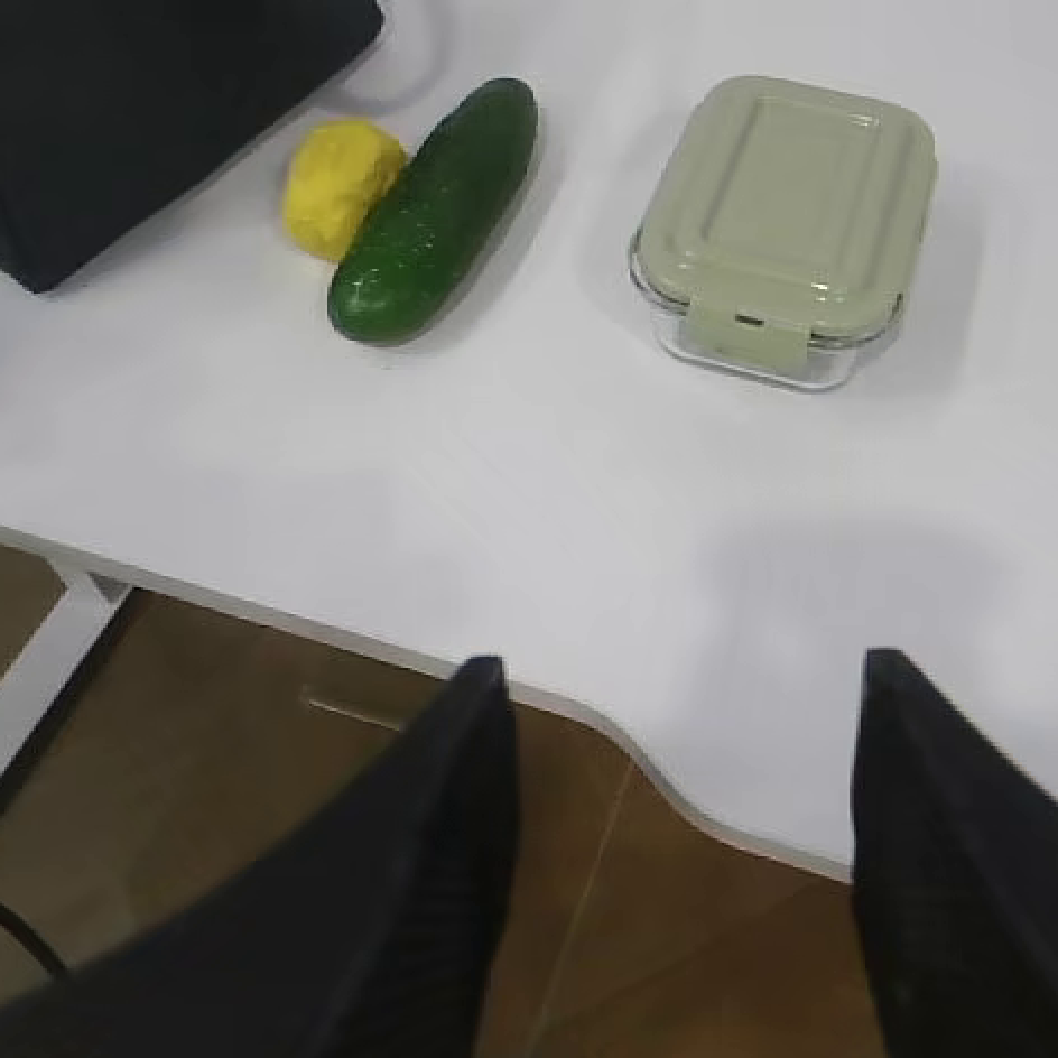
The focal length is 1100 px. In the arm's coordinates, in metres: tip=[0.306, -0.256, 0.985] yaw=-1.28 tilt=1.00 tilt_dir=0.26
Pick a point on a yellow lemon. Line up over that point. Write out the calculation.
Yellow lemon: pixel (350, 162)
Spot straight below the gripper: (631, 1029)
Gap right in the picture ≈ -0.122 m
Gap up in the picture ≈ 0.327 m
Picture right, in the arm's axes = (cos(yaw), sin(yaw)) = (cos(-1.28), sin(-1.28)) = (0.287, -0.958)
Picture up, in the arm's axes = (-sin(yaw), cos(yaw)) = (0.958, 0.287)
Move = gap right · picture right + gap up · picture up = -0.122 · (0.287, -0.958) + 0.327 · (0.958, 0.287) = (0.278, 0.211) m
Goal = tip + move = (0.306, -0.256) + (0.278, 0.211) = (0.584, -0.045) m
Distance to move = √(0.278² + 0.211²) = 0.349 m
Lined up before the move (within 0.02 m)? 0.349 ≥ 0.02, so no
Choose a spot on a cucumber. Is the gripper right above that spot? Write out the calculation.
Cucumber: pixel (420, 240)
Spot straight below the gripper: (631, 1029)
Gap right in the picture ≈ -0.089 m
Gap up in the picture ≈ 0.285 m
Picture right, in the arm's axes = (cos(yaw), sin(yaw)) = (cos(-1.28), sin(-1.28)) = (0.287, -0.958)
Picture up, in the arm's axes = (-sin(yaw), cos(yaw)) = (0.958, 0.287)
Move = gap right · picture right + gap up · picture up = -0.089 · (0.287, -0.958) + 0.285 · (0.958, 0.287) = (0.247, 0.167) m
Goal = tip + move = (0.306, -0.256) + (0.247, 0.167) = (0.553, -0.089) m
Distance to move = √(0.247² + 0.167²) = 0.298 m
Lined up (within 0.02 m)? 0.298 ≥ 0.02, so no
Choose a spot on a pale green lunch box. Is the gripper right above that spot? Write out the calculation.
Pale green lunch box: pixel (783, 229)
Spot straight below the gripper: (631, 1029)
Gap right in the picture ≈ 0.055 m
Gap up in the picture ≈ 0.278 m
Picture right, in the arm's axes = (cos(yaw), sin(yaw)) = (cos(-1.28), sin(-1.28)) = (0.287, -0.958)
Picture up, in the arm's axes = (-sin(yaw), cos(yaw)) = (0.958, 0.287)
Move = gap right · picture right + gap up · picture up = 0.055 · (0.287, -0.958) + 0.278 · (0.958, 0.287) = (0.282, 0.027) m
Goal = tip + move = (0.306, -0.256) + (0.282, 0.027) = (0.588, -0.229) m
Distance to move = √(0.282² + 0.027²) = 0.283 m
Lined up (within 0.02 m)? 0.283 ≥ 0.02, so no
